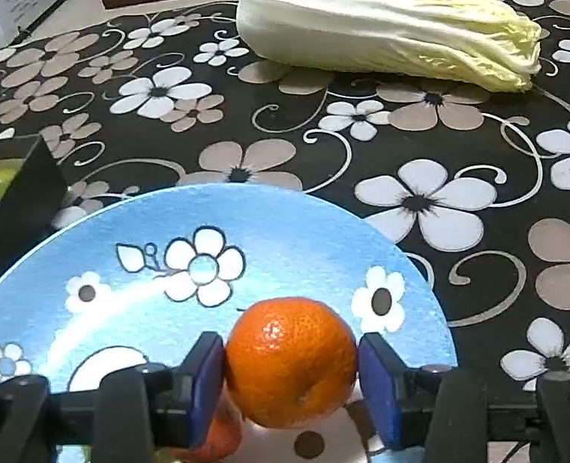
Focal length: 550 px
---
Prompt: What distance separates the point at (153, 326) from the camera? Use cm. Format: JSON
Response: {"answer_cm": 24.0}

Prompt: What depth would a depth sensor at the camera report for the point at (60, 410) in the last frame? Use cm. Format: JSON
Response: {"answer_cm": 8.7}

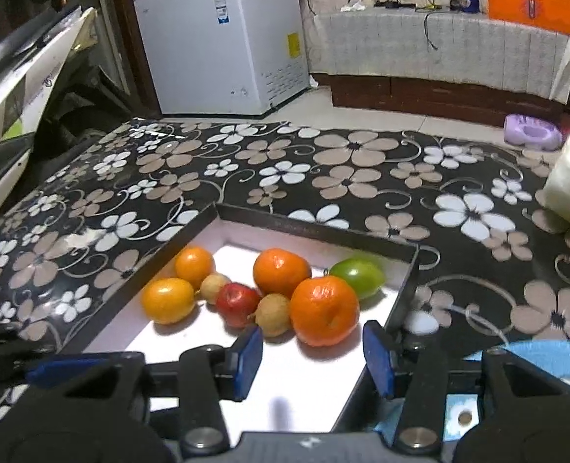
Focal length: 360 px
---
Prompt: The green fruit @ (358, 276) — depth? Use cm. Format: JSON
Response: {"answer_cm": 23.0}

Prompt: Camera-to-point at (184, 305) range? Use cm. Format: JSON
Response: {"answer_cm": 24.6}

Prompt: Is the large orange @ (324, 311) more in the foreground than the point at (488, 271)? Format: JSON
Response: {"answer": true}

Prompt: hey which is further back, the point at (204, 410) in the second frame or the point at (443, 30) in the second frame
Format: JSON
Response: {"answer": "point at (443, 30) in the second frame"}

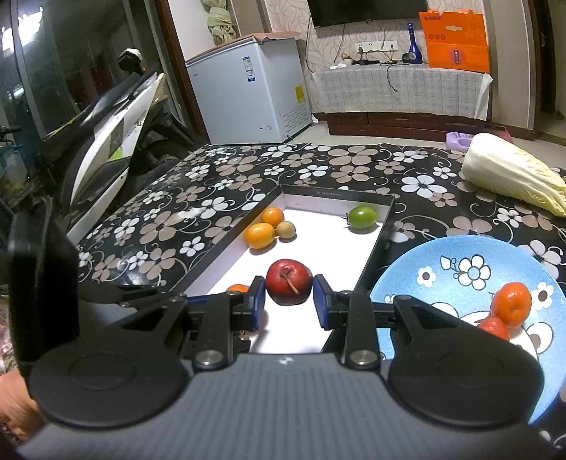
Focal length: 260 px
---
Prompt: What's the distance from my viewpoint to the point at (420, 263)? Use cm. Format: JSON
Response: {"answer_cm": 23.6}

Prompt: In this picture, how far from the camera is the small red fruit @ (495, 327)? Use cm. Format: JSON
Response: {"answer_cm": 14.3}

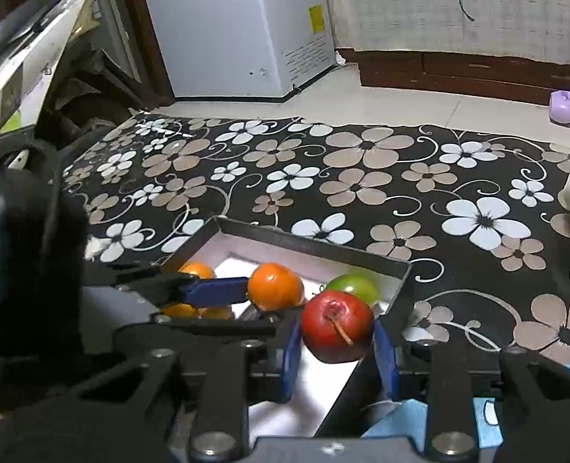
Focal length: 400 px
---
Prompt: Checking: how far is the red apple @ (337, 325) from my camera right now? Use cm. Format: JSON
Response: {"answer_cm": 13.2}

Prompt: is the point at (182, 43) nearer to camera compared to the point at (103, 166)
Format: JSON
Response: {"answer": false}

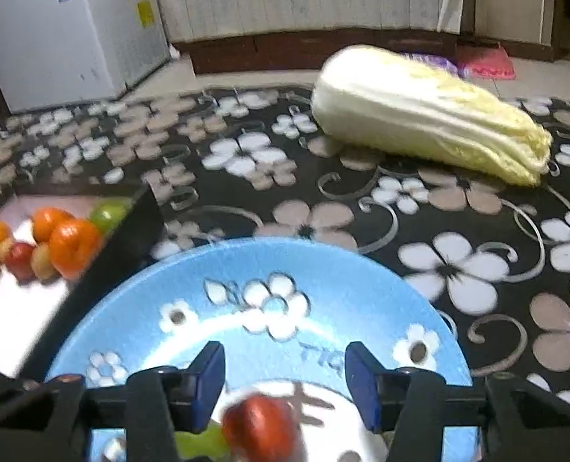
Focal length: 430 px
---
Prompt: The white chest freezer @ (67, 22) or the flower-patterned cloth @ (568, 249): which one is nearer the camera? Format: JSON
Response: {"answer": "flower-patterned cloth"}

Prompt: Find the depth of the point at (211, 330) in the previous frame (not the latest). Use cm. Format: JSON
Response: {"answer_cm": 17.1}

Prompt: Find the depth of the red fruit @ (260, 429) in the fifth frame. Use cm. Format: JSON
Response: {"answer_cm": 16.0}

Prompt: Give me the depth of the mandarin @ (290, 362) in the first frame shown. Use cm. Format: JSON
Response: {"answer_cm": 13.2}

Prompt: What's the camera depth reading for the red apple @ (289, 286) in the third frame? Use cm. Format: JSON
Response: {"answer_cm": 13.2}

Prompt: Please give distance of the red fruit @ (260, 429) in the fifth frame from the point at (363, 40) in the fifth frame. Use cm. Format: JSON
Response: {"answer_cm": 168.7}

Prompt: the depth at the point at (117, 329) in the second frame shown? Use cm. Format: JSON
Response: {"answer_cm": 23.7}

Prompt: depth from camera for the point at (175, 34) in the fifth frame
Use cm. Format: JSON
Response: {"answer_cm": 215.0}

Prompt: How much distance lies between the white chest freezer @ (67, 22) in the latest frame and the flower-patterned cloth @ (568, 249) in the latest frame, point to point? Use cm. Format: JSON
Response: {"answer_cm": 199.2}

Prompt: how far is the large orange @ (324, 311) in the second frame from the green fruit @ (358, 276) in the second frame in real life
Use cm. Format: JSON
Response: {"answer_cm": 4.2}

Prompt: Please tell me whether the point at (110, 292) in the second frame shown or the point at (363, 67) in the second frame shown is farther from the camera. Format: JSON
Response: {"answer": "point at (363, 67) in the second frame shown"}

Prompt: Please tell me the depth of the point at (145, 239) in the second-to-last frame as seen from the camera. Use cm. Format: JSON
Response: {"answer_cm": 41.4}

